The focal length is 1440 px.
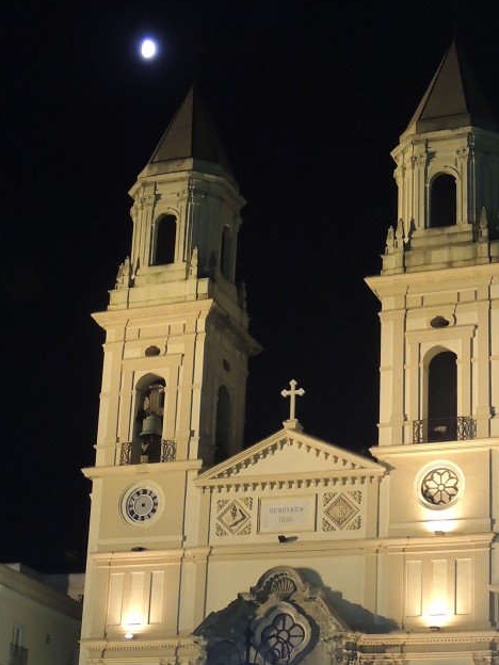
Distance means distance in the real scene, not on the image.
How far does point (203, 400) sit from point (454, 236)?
33.8ft

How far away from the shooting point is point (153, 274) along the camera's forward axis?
173ft

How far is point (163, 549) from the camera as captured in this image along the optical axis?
4827 centimetres

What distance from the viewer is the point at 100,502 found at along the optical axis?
164ft

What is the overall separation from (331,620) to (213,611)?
4.49 m

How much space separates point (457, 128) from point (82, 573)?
84.1ft

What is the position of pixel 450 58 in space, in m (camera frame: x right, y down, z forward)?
(7.37, -10.06, 53.23)

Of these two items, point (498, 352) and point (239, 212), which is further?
point (239, 212)

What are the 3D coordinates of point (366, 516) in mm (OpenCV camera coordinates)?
(3741, 5891, 45945)

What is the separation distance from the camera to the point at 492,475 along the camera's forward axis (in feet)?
148

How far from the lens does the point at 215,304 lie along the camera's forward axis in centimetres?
5109

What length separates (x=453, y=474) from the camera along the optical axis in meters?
45.6

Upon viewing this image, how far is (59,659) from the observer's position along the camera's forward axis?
174ft

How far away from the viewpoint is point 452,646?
142 ft

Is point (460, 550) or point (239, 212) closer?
point (460, 550)

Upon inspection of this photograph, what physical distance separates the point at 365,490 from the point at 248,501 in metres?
4.01

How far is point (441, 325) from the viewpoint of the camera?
47918 millimetres

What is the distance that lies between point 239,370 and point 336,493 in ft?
29.1

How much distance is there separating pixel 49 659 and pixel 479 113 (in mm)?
24919

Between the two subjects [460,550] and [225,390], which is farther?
[225,390]

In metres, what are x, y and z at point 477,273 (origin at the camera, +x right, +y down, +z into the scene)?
(7.51, -1.95, 47.65)
